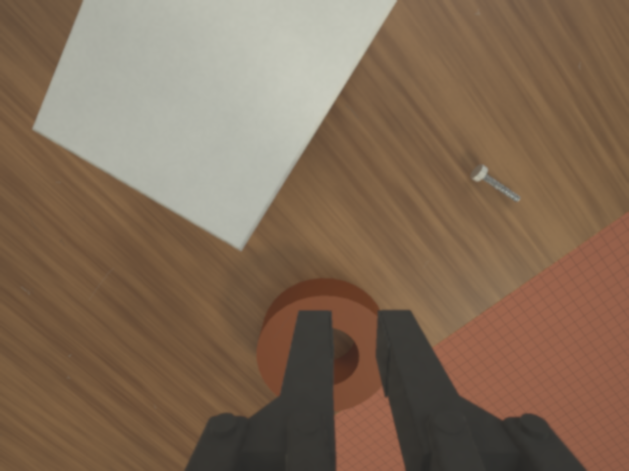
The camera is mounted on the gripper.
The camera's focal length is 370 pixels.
depth diff the bolt at (483,175) - the box at (204,96): 7.7 cm
farther one between the spot at (612,174) and the spot at (620,277): the spot at (620,277)
range to the spot at (416,274): 17.9 cm
the spot at (380,98)/the spot at (57,80) farther from lens: the spot at (380,98)
the box at (204,96) to the bolt at (483,175) straight line: 12.3 cm
Euclidean distance the spot at (416,274) to the spot at (612,174): 9.6 cm
depth at the spot at (19,174): 16.5 cm
distance camera to the spot at (602,128): 15.8 cm
